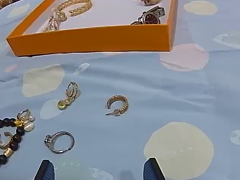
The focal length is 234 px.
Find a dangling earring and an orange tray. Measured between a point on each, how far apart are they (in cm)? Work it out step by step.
Dangling earring: at (68, 96), depth ≈ 21.8 cm
Orange tray: at (89, 40), depth ≈ 24.5 cm
Gap in the image plane ≈ 6.5 cm
Depth gap = 24.5 - 21.8 = 2.7 cm
Distance = √(gap in the image plane² + depth gap²) = √(6.5² + 2.7²) = 7.0 cm
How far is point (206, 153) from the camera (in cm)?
14.3
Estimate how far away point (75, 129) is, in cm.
19.1
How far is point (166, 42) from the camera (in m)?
0.216
